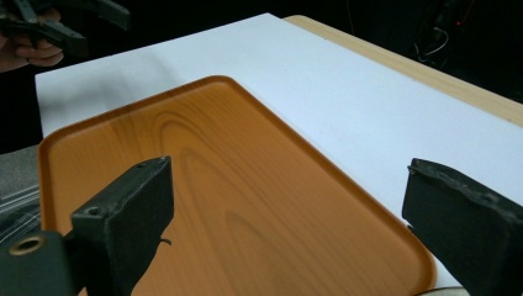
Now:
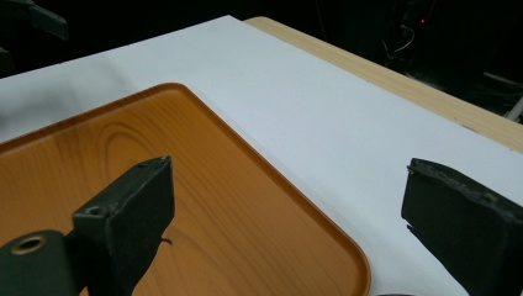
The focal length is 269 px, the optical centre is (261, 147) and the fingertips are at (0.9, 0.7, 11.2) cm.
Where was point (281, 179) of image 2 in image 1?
[335, 169]
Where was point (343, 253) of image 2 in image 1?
[402, 244]
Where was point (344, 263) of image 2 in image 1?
[404, 254]
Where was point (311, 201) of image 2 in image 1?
[366, 191]
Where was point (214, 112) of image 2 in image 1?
[263, 104]
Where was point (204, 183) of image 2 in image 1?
[256, 170]
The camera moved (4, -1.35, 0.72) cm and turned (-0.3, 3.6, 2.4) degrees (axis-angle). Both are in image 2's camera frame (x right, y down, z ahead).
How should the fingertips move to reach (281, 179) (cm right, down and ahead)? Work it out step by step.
In image 1: (335, 169)
Lens distortion: small
With the camera's turn undone = (335, 169) rotated by (0.3, -3.6, -2.4) degrees = (318, 165)
Shift in x = 318 − 281 = 37 px
Pixels from centre = 318 − 261 = 57 px
Depth = (focal length × move right − pixels from centre × move ahead) / shift = (269 × 4 − 57 × 0.72) / 37 = (1076 − 41.04) / 37 = 1034.96 / 37 = 28.0 cm
Right of the camera = (x − centre x) × depth / focal length = (281 − 261) × 28.0 / 269 = 2.1 cm
Down from the camera = (y − centre y) × depth / focal length = (179 − 147) × 28.0 / 269 = 3.3 cm
From the fingertips = (right, down, depth) − fingertips = (2.1, 3.3, 28.0) − (0.9, 0.7, 11.2) = (1.2, 2.6, 16.8) cm
Would the fingertips close on that exact spot? no
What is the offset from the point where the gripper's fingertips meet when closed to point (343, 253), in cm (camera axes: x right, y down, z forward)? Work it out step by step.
In image 1: (402, 244)
Lens distortion: small
With the camera's turn undone = (402, 244) rotated by (0.3, -3.6, -2.4) degrees = (385, 234)
Shift in x = 385 − 343 = 42 px
Pixels from centre = 385 − 261 = 124 px
Depth = (focal length × move right − pixels from centre × move ahead) / shift = (269 × 4 − 124 × 0.72) / 42 = (1076 − 89.28) / 42 = 986.72 / 42 = 23.5 cm
Right of the camera = (x − centre x) × depth / focal length = (343 − 261) × 23.5 / 269 = 7.2 cm
Down from the camera = (y − centre y) × depth / focal length = (253 − 147) × 23.5 / 269 = 9.3 cm
From the fingertips = (right, down, depth) − fingertips = (7.2, 9.3, 23.5) − (0.9, 0.7, 11.2) = (6.3, 8.6, 12.3) cm
Would the fingertips close on that exact spot? no
